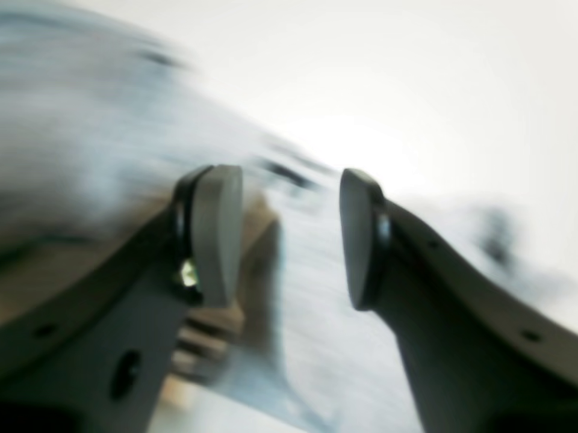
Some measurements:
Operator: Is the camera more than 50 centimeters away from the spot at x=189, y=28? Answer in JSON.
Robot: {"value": false}
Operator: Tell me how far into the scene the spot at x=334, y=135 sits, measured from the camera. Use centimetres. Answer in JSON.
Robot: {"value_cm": 22.2}
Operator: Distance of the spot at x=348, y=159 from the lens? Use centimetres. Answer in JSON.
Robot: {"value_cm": 22.1}
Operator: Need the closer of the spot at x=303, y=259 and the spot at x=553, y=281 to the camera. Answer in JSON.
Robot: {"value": "spot at x=303, y=259"}
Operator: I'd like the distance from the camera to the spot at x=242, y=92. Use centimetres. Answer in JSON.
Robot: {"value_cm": 21.1}
